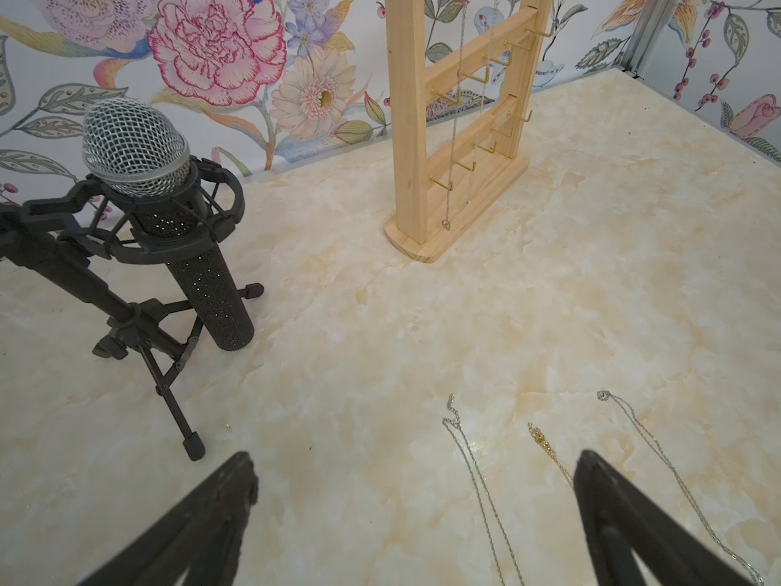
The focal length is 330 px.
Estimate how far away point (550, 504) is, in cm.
27.2
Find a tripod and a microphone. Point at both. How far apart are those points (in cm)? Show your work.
Tripod: pixel (67, 263), depth: about 21.9 cm
Microphone: pixel (135, 151), depth: about 18.9 cm
Gap across the image: about 9.3 cm
Depth gap = 21.9 - 18.9 = 3.0 cm
Distance = sqrt(gap across the image^2 + depth gap^2) = sqrt(9.3^2 + 3.0^2) = 9.8 cm
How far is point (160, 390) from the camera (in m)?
0.283
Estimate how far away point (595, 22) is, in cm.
61.0
